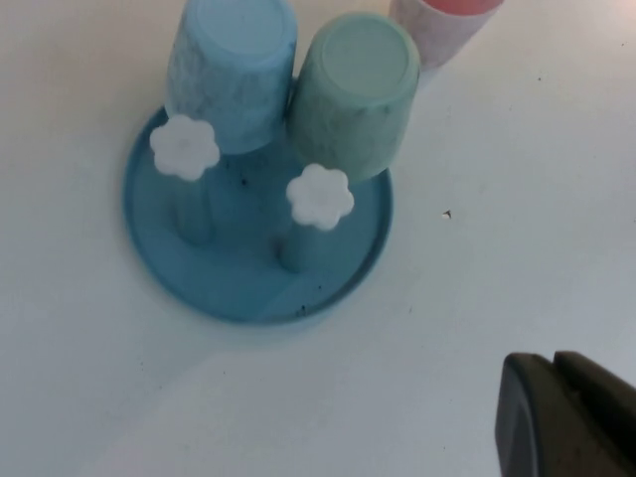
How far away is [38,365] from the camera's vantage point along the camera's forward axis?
0.387m

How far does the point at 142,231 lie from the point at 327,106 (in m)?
0.175

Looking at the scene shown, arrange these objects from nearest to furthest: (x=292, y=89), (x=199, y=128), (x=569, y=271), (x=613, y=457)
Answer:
(x=613, y=457) < (x=199, y=128) < (x=292, y=89) < (x=569, y=271)

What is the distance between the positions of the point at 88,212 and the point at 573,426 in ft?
1.271

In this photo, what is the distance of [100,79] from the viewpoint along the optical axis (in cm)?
44.3

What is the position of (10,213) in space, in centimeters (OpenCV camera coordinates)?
(-21.1, -1.9, 41.1)

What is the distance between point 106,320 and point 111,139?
131 millimetres

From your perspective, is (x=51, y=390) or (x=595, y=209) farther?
(x=595, y=209)

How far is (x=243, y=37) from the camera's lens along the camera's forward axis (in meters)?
0.303

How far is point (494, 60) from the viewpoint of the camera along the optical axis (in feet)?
1.583

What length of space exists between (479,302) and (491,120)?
14.5 cm

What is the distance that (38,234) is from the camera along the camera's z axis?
1.344ft

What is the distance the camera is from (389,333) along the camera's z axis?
1.364 ft

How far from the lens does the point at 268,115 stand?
35.0cm

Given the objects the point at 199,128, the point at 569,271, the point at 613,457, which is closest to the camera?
the point at 613,457

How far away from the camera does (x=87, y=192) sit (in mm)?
420

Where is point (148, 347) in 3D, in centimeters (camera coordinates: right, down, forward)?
(-11.3, 7.1, 39.7)

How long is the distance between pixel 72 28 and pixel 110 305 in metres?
0.214

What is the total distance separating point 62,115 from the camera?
433 mm

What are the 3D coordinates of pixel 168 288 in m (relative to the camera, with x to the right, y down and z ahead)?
(-0.102, 0.032, 0.404)

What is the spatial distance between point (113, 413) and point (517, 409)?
0.339m

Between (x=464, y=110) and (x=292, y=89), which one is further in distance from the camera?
(x=464, y=110)

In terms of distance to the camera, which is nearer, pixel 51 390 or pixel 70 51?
pixel 51 390
